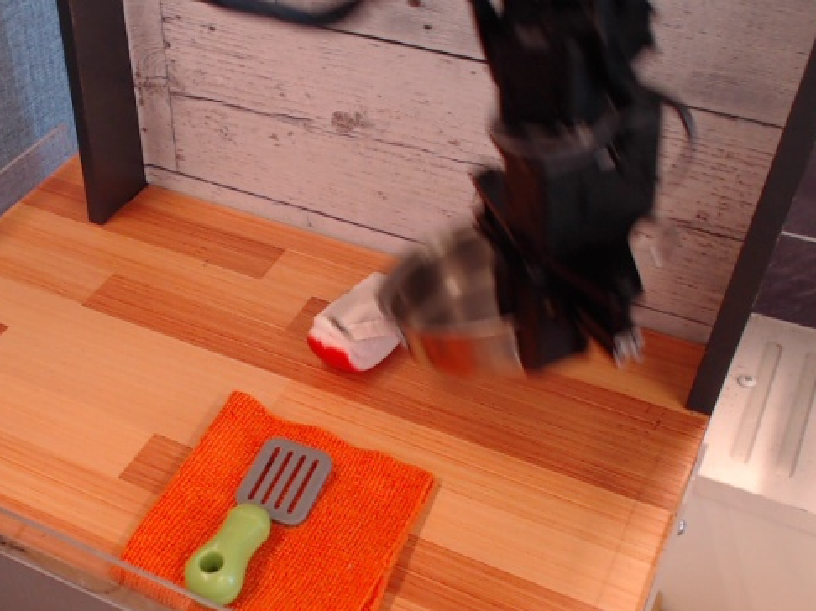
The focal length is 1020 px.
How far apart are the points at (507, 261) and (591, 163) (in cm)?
5.6
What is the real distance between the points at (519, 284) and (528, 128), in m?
0.075
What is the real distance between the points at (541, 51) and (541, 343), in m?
0.114
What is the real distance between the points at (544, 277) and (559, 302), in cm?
1.1
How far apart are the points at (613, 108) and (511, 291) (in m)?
0.082
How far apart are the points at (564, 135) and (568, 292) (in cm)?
6.2
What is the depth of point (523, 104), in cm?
33.4
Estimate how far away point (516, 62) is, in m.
0.325
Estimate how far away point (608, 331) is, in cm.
35.2
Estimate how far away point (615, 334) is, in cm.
35.0
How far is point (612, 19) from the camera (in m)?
0.307
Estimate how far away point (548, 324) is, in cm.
37.7
